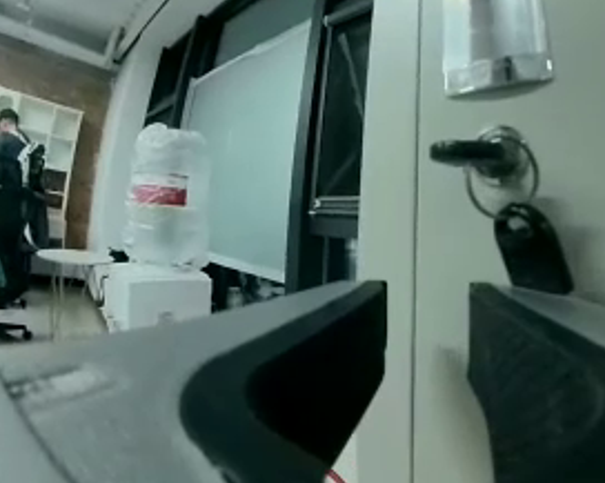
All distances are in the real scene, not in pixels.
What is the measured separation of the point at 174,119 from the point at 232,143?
3.193 feet

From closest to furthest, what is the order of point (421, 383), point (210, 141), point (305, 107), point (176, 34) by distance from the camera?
point (421, 383) < point (305, 107) < point (210, 141) < point (176, 34)

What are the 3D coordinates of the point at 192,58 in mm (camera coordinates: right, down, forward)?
(-1019, -1436, 2649)

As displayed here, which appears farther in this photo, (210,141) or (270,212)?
(210,141)

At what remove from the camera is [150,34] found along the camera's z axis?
304.9cm

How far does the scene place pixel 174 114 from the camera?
8.749 ft

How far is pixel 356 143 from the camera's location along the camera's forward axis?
1362 millimetres

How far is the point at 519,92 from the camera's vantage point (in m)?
0.089

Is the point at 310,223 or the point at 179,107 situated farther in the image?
the point at 179,107

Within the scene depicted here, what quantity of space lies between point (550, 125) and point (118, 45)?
184.02 inches

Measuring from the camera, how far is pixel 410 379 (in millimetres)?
136

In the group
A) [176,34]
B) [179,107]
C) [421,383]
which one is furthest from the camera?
[176,34]

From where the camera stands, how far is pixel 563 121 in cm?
7.9

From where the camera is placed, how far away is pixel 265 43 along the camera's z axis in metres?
1.818

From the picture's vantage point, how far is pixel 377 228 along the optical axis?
0.150 m

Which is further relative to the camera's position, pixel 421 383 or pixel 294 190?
pixel 294 190

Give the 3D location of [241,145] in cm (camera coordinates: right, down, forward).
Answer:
(-36.3, -52.0, 193.4)

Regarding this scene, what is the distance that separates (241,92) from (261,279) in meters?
1.091

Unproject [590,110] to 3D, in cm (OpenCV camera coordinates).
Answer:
(8.7, -3.5, 7.2)

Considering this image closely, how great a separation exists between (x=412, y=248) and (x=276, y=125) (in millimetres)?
1632

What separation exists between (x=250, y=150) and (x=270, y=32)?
2.606ft

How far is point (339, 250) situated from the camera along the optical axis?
140.0 cm

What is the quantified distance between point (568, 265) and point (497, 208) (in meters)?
0.033
